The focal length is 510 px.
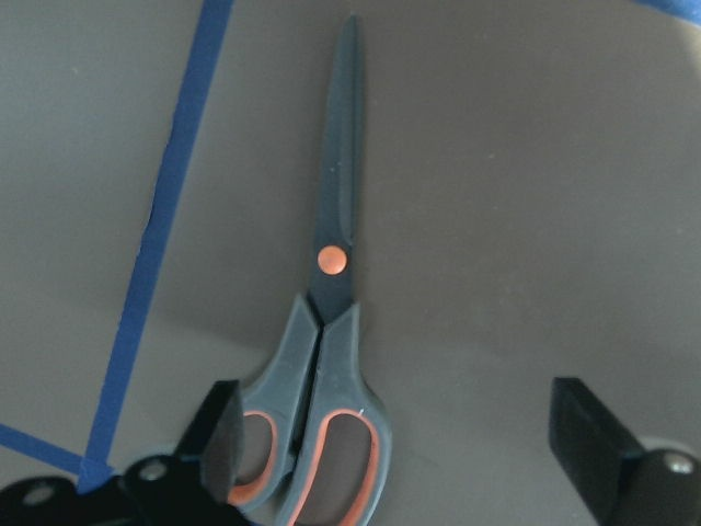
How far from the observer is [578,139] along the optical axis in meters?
0.169

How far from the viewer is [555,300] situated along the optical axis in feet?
0.591

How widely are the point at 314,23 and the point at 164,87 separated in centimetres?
5.7

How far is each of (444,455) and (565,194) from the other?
0.347 ft

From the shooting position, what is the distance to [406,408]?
19.2 centimetres

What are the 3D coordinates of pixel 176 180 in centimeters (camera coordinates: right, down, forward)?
(-6.6, -2.9, 18.5)

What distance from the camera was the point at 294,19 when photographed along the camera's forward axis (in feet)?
0.559

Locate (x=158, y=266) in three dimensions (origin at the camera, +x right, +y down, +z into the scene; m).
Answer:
(-0.075, 0.002, 0.192)

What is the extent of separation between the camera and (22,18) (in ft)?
0.588

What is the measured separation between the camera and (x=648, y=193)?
0.560ft

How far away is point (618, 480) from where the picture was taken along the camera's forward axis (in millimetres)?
102

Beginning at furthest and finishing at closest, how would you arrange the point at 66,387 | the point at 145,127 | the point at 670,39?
the point at 66,387 → the point at 145,127 → the point at 670,39

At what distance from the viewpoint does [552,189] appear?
0.173 m

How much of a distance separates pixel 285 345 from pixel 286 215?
0.046m

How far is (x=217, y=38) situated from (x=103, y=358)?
128 millimetres

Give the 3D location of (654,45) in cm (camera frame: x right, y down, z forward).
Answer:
(9.4, -6.9, 16.2)

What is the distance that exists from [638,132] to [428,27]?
0.251 feet

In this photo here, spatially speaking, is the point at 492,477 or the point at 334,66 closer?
the point at 334,66

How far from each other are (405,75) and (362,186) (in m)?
0.040

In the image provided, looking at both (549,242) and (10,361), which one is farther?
(10,361)

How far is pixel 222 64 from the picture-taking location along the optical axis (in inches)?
6.90

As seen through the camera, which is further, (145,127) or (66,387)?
(66,387)

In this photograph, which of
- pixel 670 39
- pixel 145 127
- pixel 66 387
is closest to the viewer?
pixel 670 39
